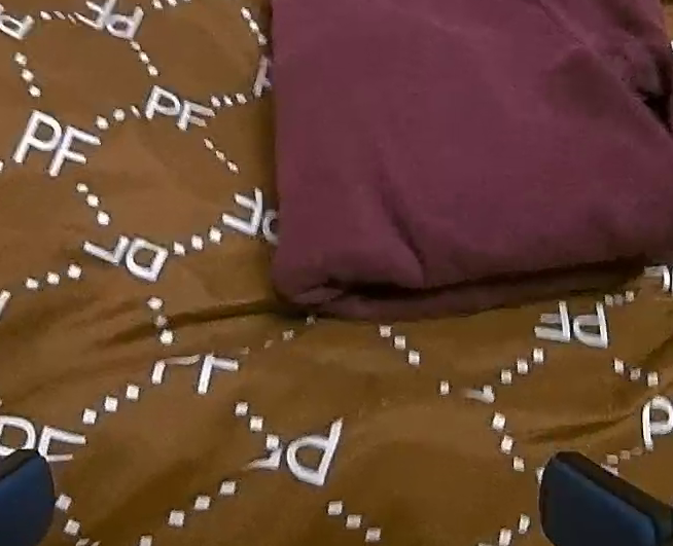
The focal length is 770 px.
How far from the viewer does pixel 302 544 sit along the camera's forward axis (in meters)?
0.21

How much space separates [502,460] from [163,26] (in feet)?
0.93

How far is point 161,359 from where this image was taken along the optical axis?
275mm

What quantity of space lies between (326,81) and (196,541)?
209 millimetres

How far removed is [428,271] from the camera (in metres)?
0.29

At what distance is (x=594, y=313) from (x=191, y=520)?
0.20 m

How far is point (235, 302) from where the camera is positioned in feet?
0.98

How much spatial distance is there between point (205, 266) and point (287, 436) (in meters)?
0.09

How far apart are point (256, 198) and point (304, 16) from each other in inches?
3.92

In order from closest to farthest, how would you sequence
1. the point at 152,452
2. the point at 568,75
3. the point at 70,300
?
the point at 152,452 → the point at 70,300 → the point at 568,75

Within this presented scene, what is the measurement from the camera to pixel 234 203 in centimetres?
32.9

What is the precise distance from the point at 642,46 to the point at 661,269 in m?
0.11

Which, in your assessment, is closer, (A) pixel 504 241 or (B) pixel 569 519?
(B) pixel 569 519

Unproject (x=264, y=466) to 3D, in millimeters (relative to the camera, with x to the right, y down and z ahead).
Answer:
(-21, 59, 227)

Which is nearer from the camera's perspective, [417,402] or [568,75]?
[417,402]

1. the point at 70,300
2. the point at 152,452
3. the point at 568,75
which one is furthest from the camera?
the point at 568,75

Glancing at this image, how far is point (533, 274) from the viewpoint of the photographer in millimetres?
314

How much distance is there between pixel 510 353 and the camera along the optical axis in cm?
30.4

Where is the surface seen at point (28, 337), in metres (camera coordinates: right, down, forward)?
(-0.111, 0.024, 0.260)

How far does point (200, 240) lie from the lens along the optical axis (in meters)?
0.31

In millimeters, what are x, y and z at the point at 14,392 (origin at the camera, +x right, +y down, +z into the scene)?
(-111, 42, 245)

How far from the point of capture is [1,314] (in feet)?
0.83

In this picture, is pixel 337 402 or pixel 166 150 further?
pixel 166 150
